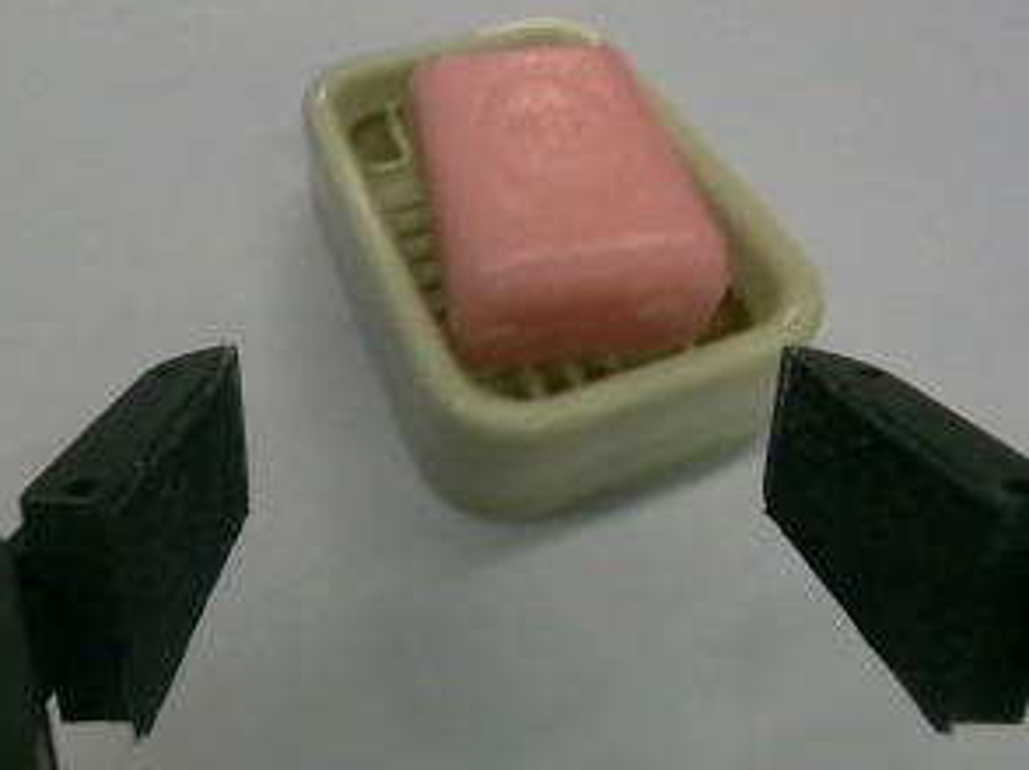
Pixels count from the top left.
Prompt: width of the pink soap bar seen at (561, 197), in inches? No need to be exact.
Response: 2 inches wide.

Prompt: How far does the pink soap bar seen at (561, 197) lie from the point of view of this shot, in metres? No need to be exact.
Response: About 0.15 metres from the camera.

